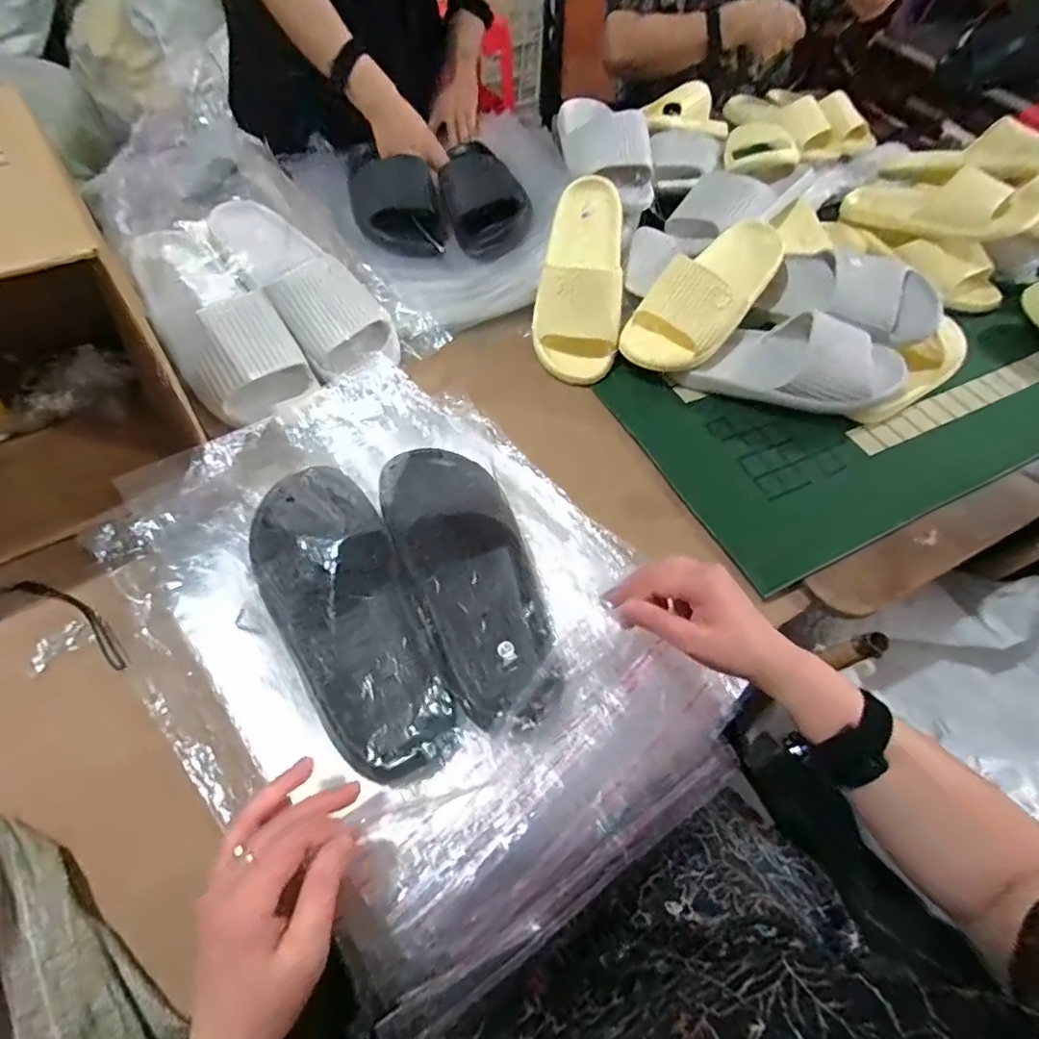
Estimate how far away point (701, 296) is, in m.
0.632
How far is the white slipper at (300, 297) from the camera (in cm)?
63.4
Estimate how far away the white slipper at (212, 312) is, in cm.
59.8
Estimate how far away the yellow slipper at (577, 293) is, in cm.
66.7
